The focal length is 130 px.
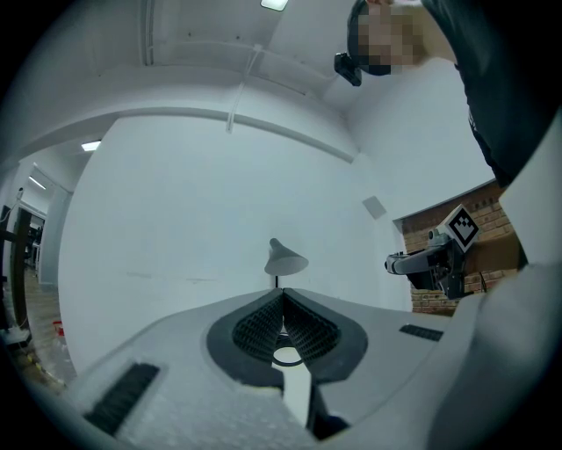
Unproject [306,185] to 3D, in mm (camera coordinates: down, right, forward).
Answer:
(-279, 182, 923)

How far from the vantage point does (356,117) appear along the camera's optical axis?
1398 millimetres

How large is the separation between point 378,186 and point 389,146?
0.46 metres

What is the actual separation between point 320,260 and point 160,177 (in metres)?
1.05

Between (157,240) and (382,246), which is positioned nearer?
(157,240)

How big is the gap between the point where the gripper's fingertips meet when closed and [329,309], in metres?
0.04

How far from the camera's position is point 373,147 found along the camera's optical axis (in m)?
1.18

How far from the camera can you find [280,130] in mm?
1000

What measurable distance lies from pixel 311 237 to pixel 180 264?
27.94 inches

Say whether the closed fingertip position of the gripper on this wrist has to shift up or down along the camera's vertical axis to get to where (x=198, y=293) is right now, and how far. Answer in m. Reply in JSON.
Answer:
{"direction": "down", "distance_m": 0.255}

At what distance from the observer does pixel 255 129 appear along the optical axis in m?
0.93

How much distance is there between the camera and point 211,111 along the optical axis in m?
0.78

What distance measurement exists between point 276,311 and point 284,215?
695mm

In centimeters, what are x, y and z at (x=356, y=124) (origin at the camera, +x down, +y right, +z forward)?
(-133.2, 102.0, 138.3)

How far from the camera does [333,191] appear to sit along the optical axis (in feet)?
3.33

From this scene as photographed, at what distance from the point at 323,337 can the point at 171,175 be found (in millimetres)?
886

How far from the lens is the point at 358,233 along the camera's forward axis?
98.7cm

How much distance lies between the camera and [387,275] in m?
0.94

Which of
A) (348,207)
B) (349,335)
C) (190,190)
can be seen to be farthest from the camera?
(348,207)

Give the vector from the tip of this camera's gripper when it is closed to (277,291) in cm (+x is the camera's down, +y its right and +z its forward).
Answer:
(0.1, -1.0, -1.0)

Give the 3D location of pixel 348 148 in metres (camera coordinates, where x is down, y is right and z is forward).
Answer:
(-0.844, 0.751, 1.267)

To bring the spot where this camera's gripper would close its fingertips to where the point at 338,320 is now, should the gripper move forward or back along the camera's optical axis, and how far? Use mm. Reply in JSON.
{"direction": "back", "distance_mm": 51}

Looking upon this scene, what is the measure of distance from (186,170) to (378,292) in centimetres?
162.5

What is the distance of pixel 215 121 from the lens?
818 mm

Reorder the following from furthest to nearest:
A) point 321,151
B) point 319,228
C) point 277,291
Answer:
1. point 321,151
2. point 319,228
3. point 277,291

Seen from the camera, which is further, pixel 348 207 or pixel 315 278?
pixel 348 207

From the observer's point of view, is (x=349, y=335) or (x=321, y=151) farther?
(x=321, y=151)
